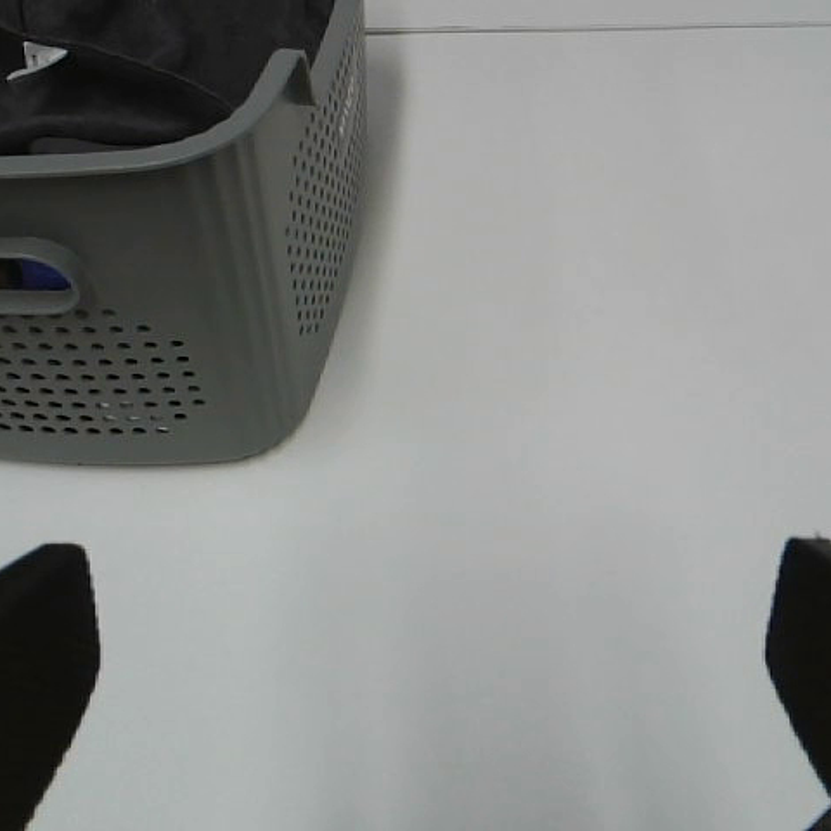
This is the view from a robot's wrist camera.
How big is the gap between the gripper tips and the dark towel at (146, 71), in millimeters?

I'd put it at 399 mm.

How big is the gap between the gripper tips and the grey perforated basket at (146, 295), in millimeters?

I'd put it at 237 mm.

